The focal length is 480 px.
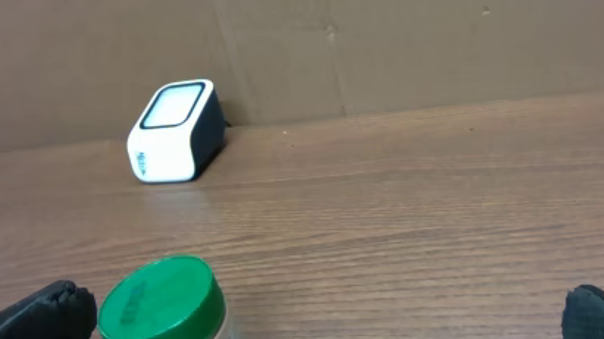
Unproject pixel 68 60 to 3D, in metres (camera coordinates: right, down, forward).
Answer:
(-0.361, -0.170, 0.753)

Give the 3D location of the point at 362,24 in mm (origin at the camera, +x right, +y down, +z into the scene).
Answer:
(76, -183, 584)

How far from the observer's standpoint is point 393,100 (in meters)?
0.625

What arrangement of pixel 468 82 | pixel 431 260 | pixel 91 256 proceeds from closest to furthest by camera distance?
pixel 431 260 → pixel 91 256 → pixel 468 82

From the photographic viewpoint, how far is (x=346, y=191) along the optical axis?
0.487m

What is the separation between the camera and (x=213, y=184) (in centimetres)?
57.0

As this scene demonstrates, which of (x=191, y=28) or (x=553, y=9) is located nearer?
(x=553, y=9)

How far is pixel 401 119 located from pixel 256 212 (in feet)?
0.754

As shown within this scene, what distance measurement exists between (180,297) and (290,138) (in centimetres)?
37.6

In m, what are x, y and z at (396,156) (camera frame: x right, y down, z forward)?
(0.105, -0.015, 0.525)

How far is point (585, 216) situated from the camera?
0.367 metres

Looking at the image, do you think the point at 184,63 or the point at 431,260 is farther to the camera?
the point at 184,63

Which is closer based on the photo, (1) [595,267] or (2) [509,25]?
(1) [595,267]

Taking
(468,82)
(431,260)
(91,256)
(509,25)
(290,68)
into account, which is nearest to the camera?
(431,260)

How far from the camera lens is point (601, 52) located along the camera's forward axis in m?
0.517

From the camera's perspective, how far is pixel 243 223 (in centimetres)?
48.2

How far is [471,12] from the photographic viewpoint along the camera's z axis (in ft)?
1.765

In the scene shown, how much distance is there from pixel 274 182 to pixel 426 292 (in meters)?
0.241

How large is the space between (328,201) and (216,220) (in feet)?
0.383

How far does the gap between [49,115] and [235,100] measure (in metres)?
0.353

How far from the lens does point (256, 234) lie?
461 millimetres

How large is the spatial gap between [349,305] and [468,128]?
28.4cm

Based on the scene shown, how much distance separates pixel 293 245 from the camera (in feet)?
1.414
